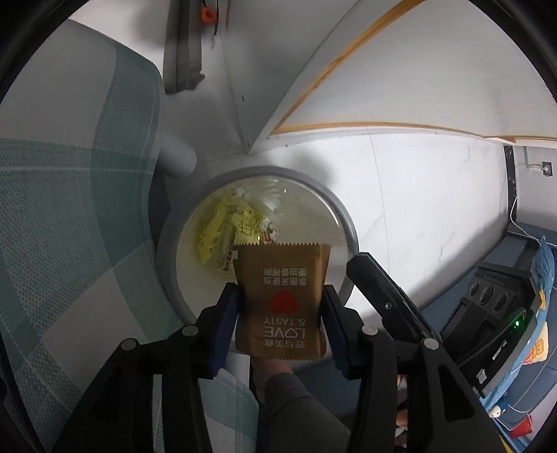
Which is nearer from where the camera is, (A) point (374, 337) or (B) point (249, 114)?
(A) point (374, 337)

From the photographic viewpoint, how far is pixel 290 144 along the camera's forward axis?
0.408 metres

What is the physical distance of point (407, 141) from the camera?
1.556ft

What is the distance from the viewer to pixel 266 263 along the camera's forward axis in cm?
11.0

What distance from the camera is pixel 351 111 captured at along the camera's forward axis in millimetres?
291

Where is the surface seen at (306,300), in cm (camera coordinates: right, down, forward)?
(1.4, 3.2, 10.6)

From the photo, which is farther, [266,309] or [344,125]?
[344,125]

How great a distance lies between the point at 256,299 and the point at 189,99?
433mm

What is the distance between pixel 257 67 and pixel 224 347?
1.104ft

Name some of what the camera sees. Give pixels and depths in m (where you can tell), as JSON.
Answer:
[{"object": "green checked cushion", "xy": [69, 208]}, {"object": "round grey trash bin", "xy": [343, 217], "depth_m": 0.259}, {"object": "brown snack packet", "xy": [283, 296], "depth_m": 0.108}]

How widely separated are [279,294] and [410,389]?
0.078 metres

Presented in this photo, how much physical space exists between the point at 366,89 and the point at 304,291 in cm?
24.6

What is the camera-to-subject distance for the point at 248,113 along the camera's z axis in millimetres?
332

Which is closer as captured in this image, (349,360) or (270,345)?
(349,360)

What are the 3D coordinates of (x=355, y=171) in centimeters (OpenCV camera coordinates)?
(18.1, -15.4, 46.0)

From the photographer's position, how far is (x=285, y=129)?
377 mm

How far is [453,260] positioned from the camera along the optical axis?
0.635 m

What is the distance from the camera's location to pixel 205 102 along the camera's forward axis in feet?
1.178
